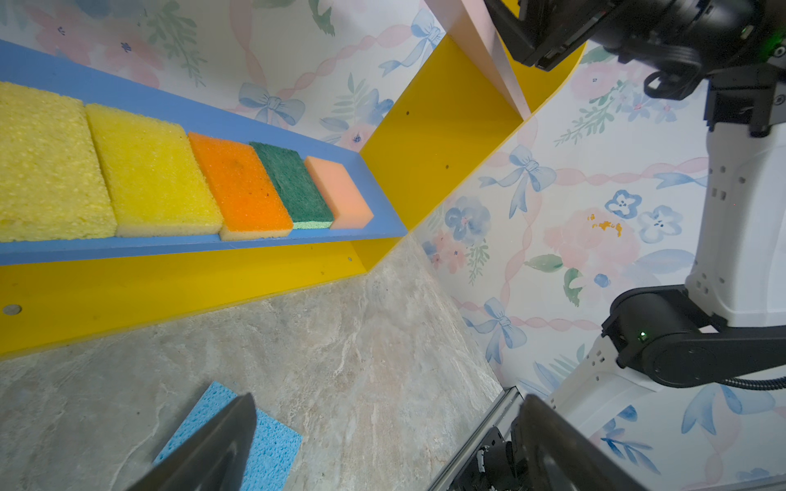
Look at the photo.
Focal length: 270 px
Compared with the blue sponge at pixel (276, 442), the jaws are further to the right in the image.
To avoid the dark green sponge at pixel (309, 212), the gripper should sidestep right.
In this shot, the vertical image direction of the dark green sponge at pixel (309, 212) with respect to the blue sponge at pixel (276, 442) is up.
